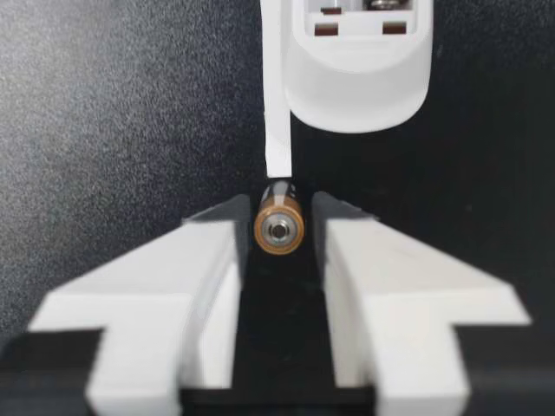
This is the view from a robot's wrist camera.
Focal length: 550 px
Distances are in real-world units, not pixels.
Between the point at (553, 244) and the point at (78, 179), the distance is 17 cm.
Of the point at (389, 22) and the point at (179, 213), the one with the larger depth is the point at (179, 213).
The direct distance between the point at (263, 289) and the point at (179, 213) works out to 4 cm.
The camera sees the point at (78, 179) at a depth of 19 cm.
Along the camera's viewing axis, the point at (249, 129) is 19 cm out.
